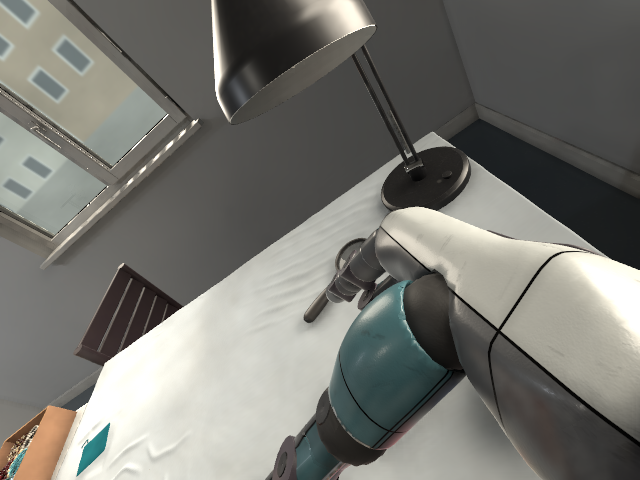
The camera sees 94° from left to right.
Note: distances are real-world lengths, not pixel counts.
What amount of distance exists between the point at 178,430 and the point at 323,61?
66.5 centimetres

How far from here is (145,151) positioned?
64.63 inches

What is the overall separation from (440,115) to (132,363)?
1.85 m

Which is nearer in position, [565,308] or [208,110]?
[565,308]

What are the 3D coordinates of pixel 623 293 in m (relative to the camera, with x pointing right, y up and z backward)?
(0.060, -0.011, -0.060)

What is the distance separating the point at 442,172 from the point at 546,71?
94.0 cm

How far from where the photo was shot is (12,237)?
1.78 metres

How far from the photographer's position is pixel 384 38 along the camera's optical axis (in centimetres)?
144.8

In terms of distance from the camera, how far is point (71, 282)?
201.3 cm

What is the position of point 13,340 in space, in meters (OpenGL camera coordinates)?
(-2.301, -0.755, -2.246)

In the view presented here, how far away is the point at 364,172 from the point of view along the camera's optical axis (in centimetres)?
187.4

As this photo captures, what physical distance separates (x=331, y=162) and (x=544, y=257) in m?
1.79

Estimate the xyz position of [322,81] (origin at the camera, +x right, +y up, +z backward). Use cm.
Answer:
(1.3, 80.4, -151.8)

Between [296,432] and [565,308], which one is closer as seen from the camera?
[565,308]

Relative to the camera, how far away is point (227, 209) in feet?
6.14

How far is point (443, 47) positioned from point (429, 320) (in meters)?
1.84

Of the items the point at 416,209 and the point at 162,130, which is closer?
the point at 416,209

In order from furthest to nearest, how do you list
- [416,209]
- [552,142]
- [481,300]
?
[552,142]
[416,209]
[481,300]

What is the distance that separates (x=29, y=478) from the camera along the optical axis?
71.0 cm

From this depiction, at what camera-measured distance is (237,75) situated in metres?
0.19

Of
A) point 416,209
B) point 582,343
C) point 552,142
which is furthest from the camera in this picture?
point 552,142

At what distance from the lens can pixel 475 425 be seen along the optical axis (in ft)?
1.02

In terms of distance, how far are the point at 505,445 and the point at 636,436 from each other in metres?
0.32
